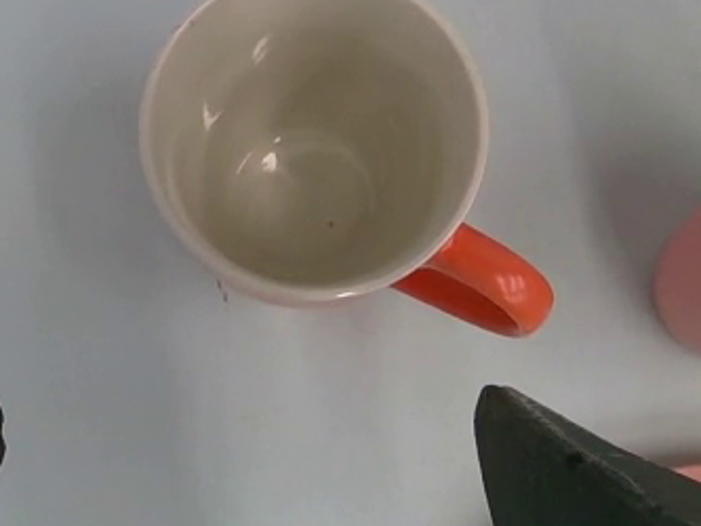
Is 300 millimeters forward too far, in the sense that the gripper's fingertips would go past the cup? Answer yes or no. Yes.
what side of the cup is the gripper on, horizontally speaking, in this image? Left.
